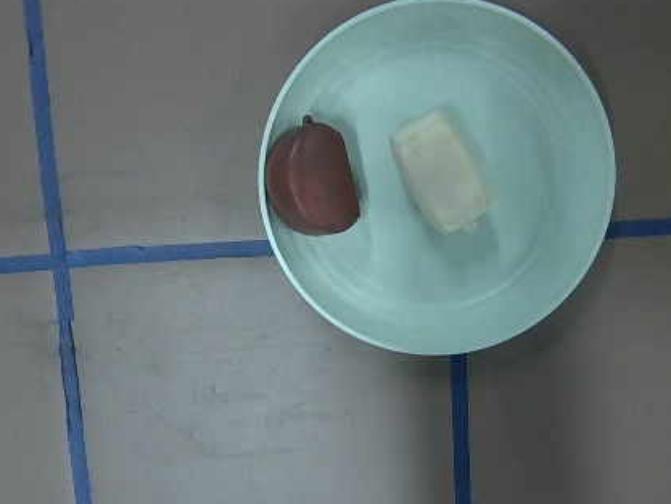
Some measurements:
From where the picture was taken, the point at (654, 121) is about 17.2 inches away.
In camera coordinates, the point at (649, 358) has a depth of 17.7 inches.
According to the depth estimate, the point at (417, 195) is 15.8 inches from the camera.
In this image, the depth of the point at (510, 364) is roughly 17.8 inches.
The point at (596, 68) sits 17.1 inches from the camera.
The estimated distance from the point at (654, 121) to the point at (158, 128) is 11.4 inches.
